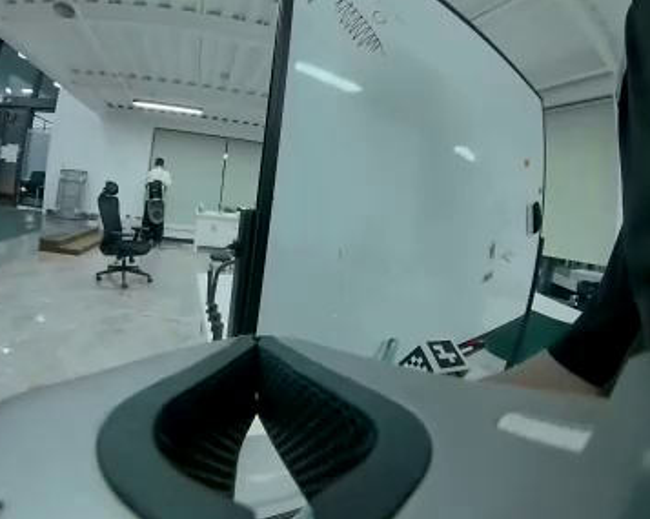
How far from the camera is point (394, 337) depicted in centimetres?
58.2

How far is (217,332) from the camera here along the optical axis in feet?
3.56

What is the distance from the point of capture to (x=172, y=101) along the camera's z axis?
3.38 metres

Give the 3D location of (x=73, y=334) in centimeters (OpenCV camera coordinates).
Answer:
(-180.1, 66.3, 152.6)

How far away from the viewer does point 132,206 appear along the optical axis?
12.811 ft

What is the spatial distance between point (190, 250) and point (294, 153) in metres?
5.03

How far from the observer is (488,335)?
88.6 cm

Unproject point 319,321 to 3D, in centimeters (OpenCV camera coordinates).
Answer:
(-0.7, 10.2, 46.4)

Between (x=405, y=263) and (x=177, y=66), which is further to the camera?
(x=177, y=66)

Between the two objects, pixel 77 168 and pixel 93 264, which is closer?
pixel 93 264

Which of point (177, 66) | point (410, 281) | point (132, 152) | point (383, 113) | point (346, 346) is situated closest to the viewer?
point (383, 113)

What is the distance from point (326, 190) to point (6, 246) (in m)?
4.12

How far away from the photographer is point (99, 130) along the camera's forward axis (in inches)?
127.67

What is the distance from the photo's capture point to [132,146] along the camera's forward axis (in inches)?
142.20

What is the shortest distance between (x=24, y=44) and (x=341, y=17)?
3.70 metres

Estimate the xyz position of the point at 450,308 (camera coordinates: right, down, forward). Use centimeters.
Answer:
(31.0, 12.5, 69.2)

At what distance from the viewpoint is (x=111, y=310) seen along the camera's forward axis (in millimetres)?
2047

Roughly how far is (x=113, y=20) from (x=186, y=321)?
9.505 feet

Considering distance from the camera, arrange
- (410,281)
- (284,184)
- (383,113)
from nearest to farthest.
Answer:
(284,184) < (383,113) < (410,281)

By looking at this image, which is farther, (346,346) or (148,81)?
(148,81)

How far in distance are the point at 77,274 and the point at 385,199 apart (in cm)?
364.1

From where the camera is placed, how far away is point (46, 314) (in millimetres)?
1571

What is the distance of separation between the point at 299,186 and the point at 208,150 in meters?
4.64
